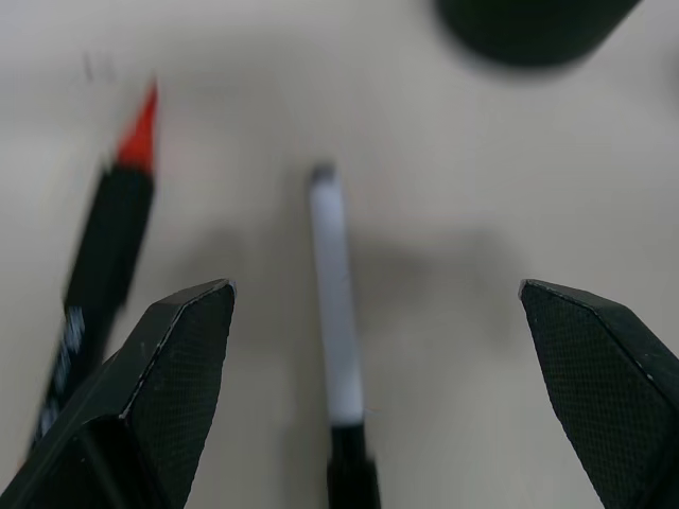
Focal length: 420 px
depth from camera for the spot at (146, 150)
(in m) Answer in a sentence. -> The spot at (146, 150) sits about 0.130 metres away.
How far are the spot at (91, 238) and the spot at (297, 301) from each other in m? Answer in a sentence. -> They're about 0.064 metres apart.
In this picture, how far from the camera is the white marker in m? Tell me briefly. -> 0.118 metres.
